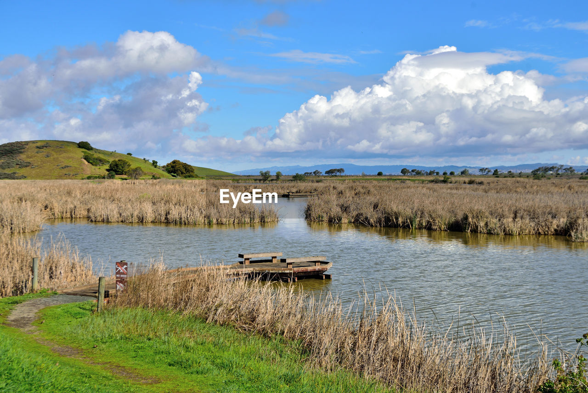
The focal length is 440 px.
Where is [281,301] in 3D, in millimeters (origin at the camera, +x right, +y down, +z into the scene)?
(-260, 2229, 9453)

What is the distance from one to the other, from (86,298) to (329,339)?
5.48m

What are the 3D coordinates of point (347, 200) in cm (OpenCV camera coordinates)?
(425, 34, 3491)

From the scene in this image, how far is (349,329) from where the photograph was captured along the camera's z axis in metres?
8.48

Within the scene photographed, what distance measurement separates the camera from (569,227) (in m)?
25.5

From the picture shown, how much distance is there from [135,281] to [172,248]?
10.4m

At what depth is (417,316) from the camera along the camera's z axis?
35.2 ft

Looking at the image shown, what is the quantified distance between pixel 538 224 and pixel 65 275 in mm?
25157

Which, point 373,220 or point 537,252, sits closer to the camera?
point 537,252

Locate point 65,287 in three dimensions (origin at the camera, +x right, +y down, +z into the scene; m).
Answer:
(-5.74, 2.29, 11.12)

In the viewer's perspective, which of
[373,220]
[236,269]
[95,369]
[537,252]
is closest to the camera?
[95,369]

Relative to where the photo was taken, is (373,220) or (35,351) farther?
(373,220)

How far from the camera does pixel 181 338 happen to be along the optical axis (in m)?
7.83

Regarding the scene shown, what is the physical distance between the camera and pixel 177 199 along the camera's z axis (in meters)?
33.6

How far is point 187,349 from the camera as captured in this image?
24.3 ft

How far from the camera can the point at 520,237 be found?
25453 mm

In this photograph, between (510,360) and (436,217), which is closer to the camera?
(510,360)

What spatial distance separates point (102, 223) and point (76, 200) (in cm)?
507

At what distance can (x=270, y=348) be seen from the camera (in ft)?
26.2

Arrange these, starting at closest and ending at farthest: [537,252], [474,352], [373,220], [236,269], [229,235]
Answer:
[474,352]
[236,269]
[537,252]
[229,235]
[373,220]

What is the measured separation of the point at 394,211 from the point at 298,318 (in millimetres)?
21962

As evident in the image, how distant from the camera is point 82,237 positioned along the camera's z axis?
2309 cm

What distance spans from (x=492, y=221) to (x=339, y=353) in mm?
21749
